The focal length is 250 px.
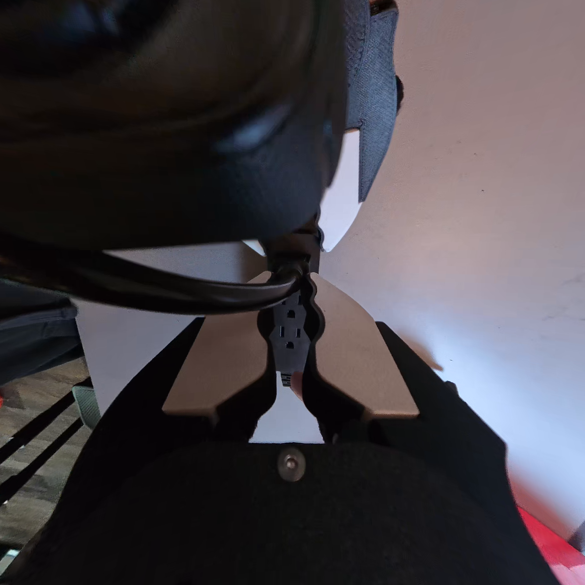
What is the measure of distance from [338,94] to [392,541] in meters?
0.08

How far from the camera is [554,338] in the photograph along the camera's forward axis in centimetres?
20.2

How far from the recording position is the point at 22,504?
1808mm

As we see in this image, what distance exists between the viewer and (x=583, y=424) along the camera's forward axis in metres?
0.23

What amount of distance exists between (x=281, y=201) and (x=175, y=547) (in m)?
0.06

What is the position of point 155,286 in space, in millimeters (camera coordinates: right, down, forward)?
(-27, -1, 49)

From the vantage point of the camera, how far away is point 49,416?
596mm

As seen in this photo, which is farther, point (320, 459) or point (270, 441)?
point (270, 441)

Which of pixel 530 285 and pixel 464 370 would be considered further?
pixel 464 370

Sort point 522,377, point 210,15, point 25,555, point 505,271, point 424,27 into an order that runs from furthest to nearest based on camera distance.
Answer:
point 25,555
point 522,377
point 505,271
point 424,27
point 210,15

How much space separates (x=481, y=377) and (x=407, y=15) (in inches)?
10.67

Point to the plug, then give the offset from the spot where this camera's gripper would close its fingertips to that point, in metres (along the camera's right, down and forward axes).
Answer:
(292, 245), offset (0.001, -0.025, 0.027)

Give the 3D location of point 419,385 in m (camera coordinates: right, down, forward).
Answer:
(0.036, 0.026, 0.069)

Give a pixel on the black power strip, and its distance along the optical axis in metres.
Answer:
(289,335), 0.194 metres

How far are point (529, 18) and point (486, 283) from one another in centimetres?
15.7

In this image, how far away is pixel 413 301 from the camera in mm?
203

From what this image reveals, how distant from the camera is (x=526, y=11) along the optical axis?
13.5cm

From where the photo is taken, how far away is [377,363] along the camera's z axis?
7.6 cm

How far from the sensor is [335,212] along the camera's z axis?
137mm
